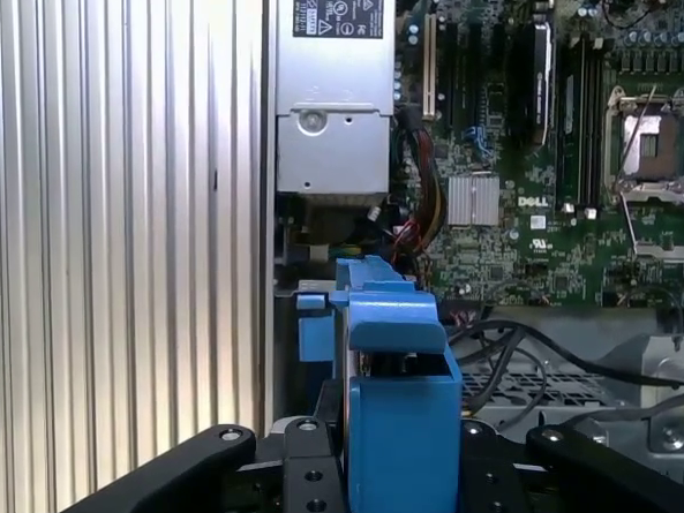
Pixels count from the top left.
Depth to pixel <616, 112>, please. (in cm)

39.5 cm

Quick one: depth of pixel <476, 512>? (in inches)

3.2 in

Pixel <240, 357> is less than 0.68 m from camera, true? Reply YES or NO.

YES

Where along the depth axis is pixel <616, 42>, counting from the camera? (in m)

0.391 m

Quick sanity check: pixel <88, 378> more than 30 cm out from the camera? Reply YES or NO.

YES

